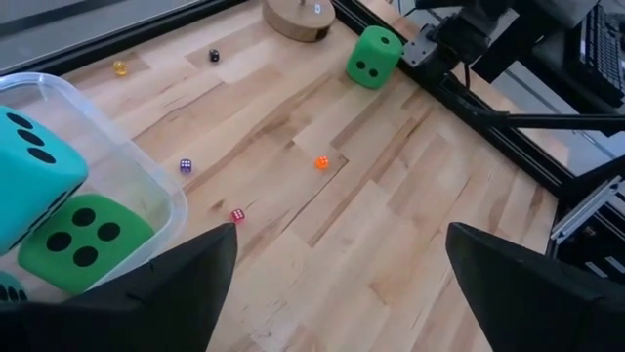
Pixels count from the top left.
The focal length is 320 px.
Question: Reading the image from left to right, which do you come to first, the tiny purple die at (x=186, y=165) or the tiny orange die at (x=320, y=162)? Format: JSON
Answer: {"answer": "the tiny purple die"}

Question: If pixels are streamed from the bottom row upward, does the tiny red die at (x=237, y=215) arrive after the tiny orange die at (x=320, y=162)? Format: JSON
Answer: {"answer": "no"}

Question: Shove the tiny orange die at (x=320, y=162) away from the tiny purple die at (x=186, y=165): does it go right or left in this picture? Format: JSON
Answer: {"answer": "right"}

